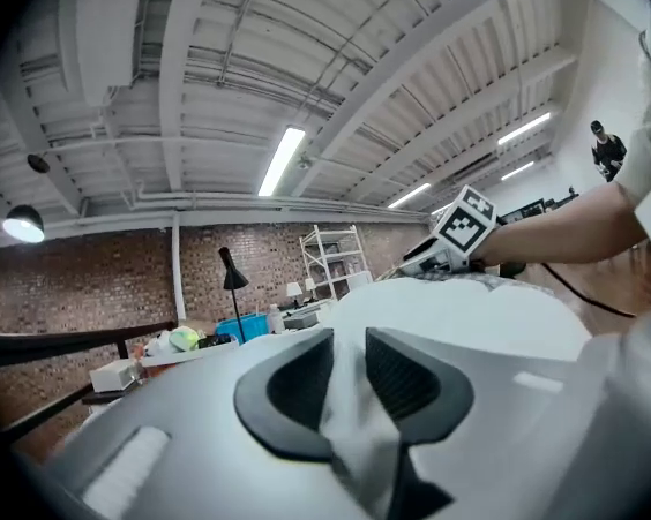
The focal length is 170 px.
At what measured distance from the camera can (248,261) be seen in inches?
111.71

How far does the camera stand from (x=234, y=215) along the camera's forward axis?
284.1 cm

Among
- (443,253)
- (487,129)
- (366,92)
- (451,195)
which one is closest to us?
(443,253)

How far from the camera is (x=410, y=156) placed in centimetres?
259.8

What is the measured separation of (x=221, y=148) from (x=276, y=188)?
131.4cm

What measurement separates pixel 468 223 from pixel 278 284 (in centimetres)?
302.7

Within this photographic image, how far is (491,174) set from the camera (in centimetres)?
349.7

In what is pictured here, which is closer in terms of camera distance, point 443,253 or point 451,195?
point 443,253

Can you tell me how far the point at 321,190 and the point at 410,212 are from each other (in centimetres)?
293.5

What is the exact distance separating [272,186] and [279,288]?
5.535 ft

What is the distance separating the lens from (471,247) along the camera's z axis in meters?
0.197

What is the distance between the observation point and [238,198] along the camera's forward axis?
2.560 metres

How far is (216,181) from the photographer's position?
2474 mm

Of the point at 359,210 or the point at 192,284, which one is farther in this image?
the point at 359,210

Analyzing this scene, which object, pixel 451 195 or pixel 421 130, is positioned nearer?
pixel 421 130

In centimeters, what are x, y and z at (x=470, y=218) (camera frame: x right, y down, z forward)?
(19.5, -5.3, 18.5)

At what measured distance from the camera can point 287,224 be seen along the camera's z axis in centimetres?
340.6

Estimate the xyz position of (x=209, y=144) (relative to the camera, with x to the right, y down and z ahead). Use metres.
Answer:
(-1.534, -1.426, 1.781)

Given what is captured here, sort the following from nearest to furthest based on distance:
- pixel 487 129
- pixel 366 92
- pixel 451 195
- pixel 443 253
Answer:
pixel 443 253
pixel 366 92
pixel 487 129
pixel 451 195

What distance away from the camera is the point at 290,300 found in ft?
9.948

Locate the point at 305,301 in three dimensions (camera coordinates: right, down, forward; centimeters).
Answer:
(-33.5, 68.3, 286.6)

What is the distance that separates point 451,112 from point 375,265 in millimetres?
3619

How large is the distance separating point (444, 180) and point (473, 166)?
92.0 cm
